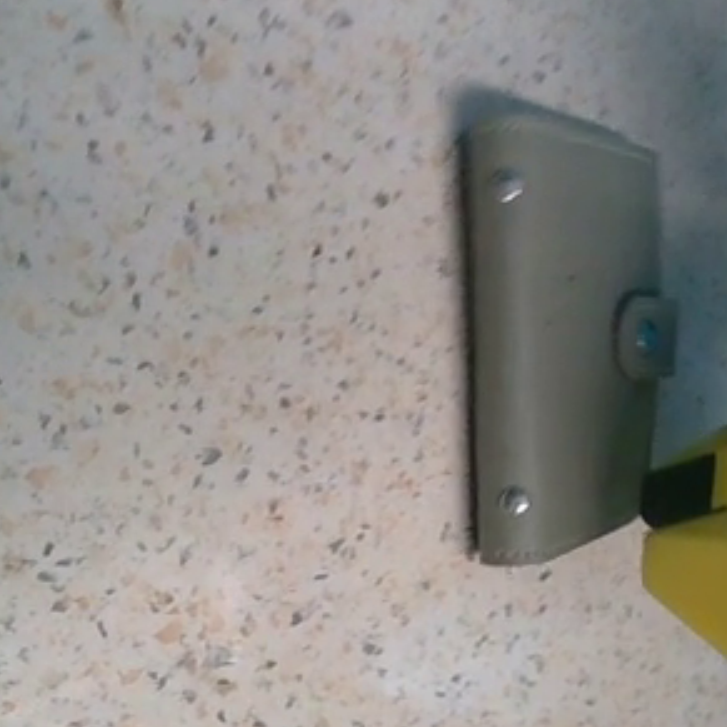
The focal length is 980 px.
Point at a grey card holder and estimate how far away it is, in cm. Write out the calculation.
Location: (570, 326)
Edge pixels: (564, 119), (578, 546)
Apparent size = √((578 - 564)² + (546 - 119)²) = 427 px
Real size ≈ 10.5 cm
Depth = focal length · real size / apparent size = 980 · 10.5 / 427 = 24.1 cm
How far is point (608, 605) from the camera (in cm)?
29.0
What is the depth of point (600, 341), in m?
0.251
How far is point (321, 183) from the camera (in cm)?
19.7
